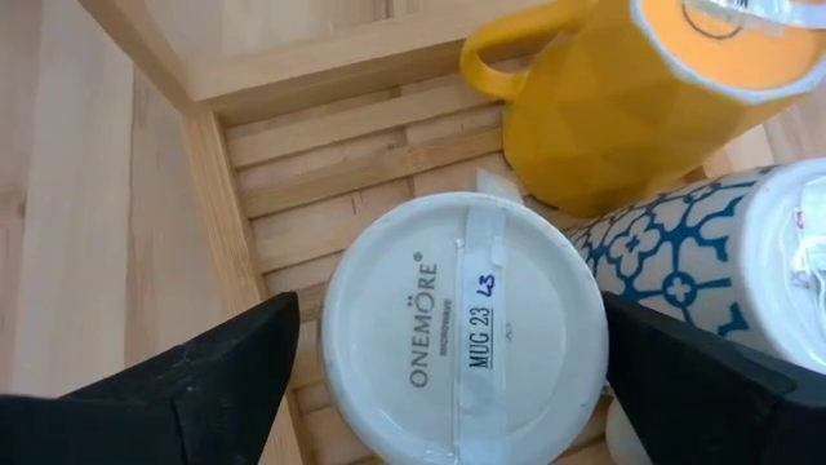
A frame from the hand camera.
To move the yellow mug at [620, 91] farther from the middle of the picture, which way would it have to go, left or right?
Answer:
right
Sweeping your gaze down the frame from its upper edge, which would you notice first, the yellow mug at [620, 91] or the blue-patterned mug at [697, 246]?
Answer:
the yellow mug
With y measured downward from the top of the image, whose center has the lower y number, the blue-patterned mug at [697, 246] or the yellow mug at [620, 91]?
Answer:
the yellow mug
